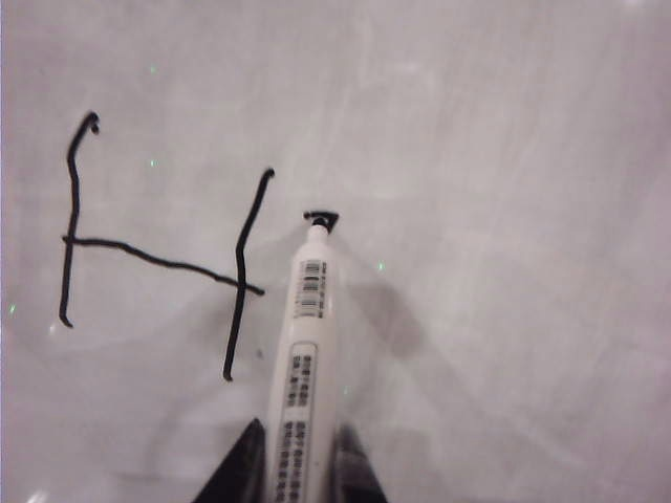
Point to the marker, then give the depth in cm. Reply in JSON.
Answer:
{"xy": [305, 347], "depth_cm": 10.9}

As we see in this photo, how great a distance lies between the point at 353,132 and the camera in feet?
0.513

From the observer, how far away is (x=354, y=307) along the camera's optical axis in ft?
0.577

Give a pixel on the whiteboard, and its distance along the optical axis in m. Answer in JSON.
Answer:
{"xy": [503, 210], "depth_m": 0.160}

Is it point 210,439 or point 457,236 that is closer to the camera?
point 457,236

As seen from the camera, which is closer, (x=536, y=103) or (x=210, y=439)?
(x=536, y=103)

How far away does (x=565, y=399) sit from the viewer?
17.9cm

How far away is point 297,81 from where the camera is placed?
0.153m

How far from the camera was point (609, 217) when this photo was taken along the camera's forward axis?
0.157m

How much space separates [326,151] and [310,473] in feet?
0.342

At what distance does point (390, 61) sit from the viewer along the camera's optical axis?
149mm

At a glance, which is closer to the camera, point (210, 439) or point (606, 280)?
point (606, 280)

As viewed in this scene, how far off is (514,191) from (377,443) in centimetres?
11.3

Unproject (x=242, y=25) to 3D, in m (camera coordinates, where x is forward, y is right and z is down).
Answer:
(0.149, -0.031, -0.070)

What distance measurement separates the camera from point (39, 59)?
158mm

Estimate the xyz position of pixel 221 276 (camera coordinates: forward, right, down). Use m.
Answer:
(0.177, -0.044, 0.010)

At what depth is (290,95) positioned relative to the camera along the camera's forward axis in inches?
6.09

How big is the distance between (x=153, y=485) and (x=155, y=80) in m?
0.171

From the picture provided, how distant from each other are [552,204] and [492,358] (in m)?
0.060
